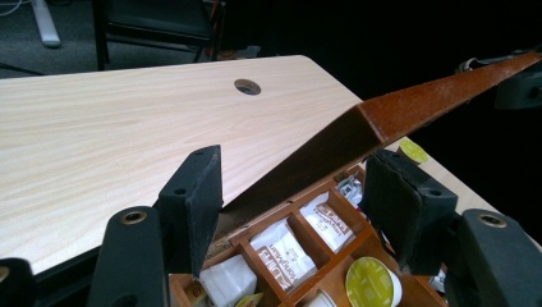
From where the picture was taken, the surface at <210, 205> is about 3.3 in away.
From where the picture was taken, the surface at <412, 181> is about 2.8 in away.
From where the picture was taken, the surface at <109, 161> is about 11.7 in away.
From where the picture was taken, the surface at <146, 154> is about 12.7 in away.
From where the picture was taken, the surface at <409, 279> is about 10.4 in away.
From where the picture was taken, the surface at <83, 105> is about 13.4 in away.
